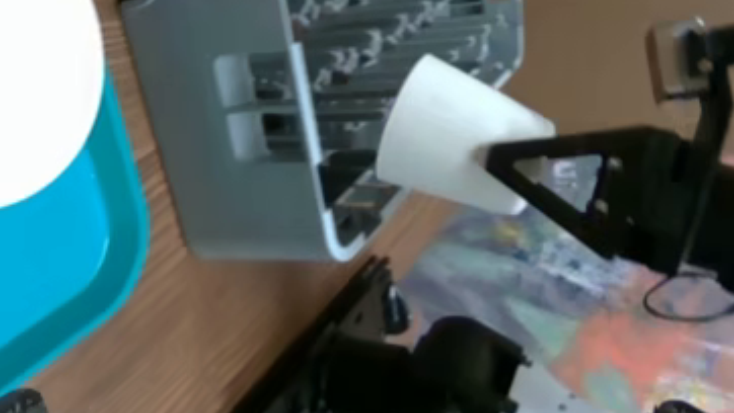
**Question:** Could you estimate how far the spot at 518,318 is from the camera in m? Digits only.
**Answer:** 1.093

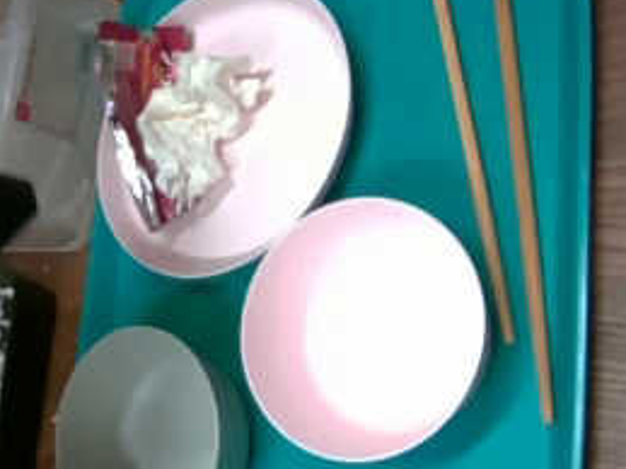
**Question:** Could you estimate how far the spot at 204,460 is from the camera in m? Digits only.
**Answer:** 0.433

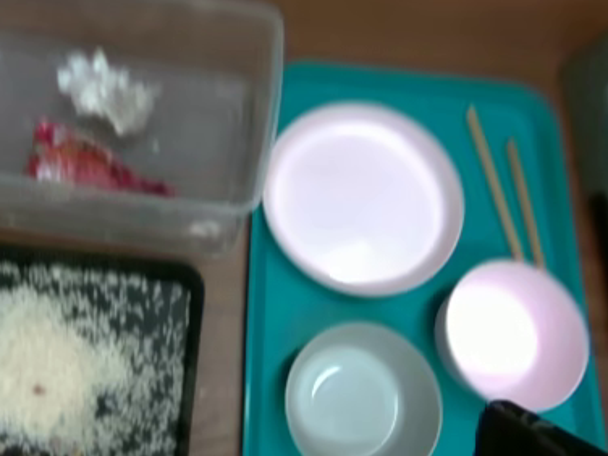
**Question:** Could you estimate how far the spot at 343,164 is from the camera in m? Digits only.
**Answer:** 0.512

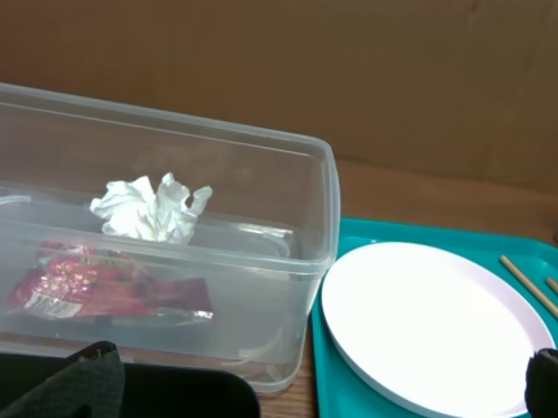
**Question:** Could you estimate how far the spot at 63,76 is from the camera in m? Digits only.
**Answer:** 0.591

